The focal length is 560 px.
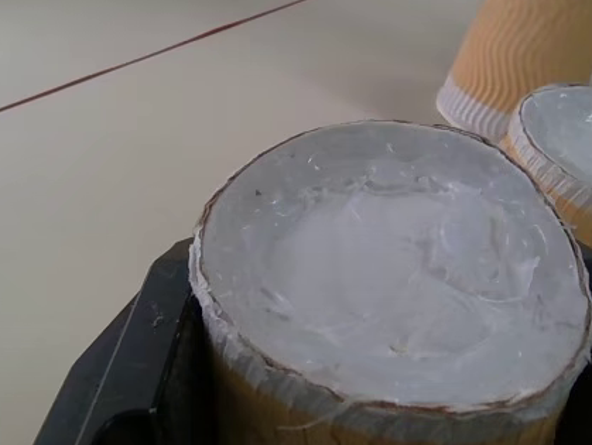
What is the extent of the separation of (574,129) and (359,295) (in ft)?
0.285

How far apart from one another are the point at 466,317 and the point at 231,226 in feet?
0.105

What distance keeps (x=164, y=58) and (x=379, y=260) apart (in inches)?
9.60

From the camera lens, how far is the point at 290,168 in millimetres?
83

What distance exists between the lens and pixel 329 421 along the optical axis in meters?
0.059

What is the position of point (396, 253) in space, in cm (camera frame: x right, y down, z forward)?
(1.3, 0.4, 7.4)

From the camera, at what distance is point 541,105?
0.132m

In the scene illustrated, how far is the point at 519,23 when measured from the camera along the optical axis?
0.235 metres

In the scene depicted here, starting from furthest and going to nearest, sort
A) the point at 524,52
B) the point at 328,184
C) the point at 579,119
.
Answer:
the point at 524,52 → the point at 579,119 → the point at 328,184

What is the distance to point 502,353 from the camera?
0.205 feet

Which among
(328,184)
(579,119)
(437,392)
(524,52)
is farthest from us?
(524,52)

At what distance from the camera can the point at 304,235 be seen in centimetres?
7.6

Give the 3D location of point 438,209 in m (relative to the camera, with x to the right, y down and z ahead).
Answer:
(0.021, -0.002, 0.080)

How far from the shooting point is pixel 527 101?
5.21 inches

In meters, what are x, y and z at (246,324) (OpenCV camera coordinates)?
(-0.006, 0.011, 0.064)

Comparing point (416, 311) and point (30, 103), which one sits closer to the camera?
point (416, 311)

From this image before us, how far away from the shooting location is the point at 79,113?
244mm

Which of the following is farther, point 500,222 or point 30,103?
point 30,103

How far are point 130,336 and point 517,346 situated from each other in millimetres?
45

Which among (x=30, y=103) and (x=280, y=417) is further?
(x=30, y=103)

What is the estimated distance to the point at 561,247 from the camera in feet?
0.237
